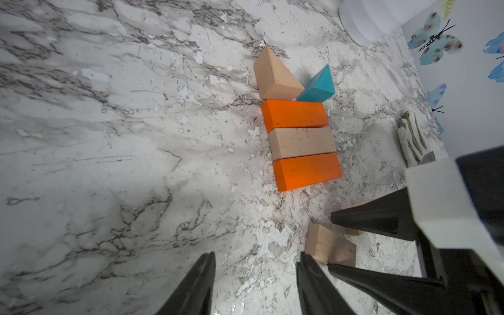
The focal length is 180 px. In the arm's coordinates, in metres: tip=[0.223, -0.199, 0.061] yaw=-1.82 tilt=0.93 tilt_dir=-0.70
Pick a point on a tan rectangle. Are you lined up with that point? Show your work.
Tan rectangle: at (293, 142)
Where the gripper would land if it went straight down: (220, 248)
Error right in the picture ≈ 0.067 m
Error up in the picture ≈ 0.091 m
Picture right, in the arm's axes = (cos(yaw), sin(yaw)) = (cos(-1.82), sin(-1.82)) = (-0.247, -0.969)
Picture up, in the arm's axes = (-sin(yaw), cos(yaw)) = (0.969, -0.247)
Move = error right · picture right + error up · picture up = 0.067 · (-0.247, -0.969) + 0.091 · (0.969, -0.247) = (0.072, -0.087) m
Goal = tip + move = (0.223, -0.199) + (0.072, -0.087) = (0.295, -0.286) m
Length of the move = √(0.072² + (-0.087)²) = 0.113 m
Lined up (within 0.02 m)? 0.113 ≥ 0.02, so no
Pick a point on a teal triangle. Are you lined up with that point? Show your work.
Teal triangle: at (319, 89)
Where the gripper would land if it went straight down: (220, 248)
Error right in the picture ≈ 0.098 m
Error up in the picture ≈ 0.155 m
Picture right, in the arm's axes = (cos(yaw), sin(yaw)) = (cos(-1.82), sin(-1.82)) = (-0.247, -0.969)
Picture up, in the arm's axes = (-sin(yaw), cos(yaw)) = (0.969, -0.247)
Move = error right · picture right + error up · picture up = 0.098 · (-0.247, -0.969) + 0.155 · (0.969, -0.247) = (0.126, -0.133) m
Goal = tip + move = (0.223, -0.199) + (0.126, -0.133) = (0.349, -0.332) m
Length of the move = √(0.126² + (-0.133)²) = 0.183 m
Lined up (within 0.02 m)? 0.183 ≥ 0.02, so no
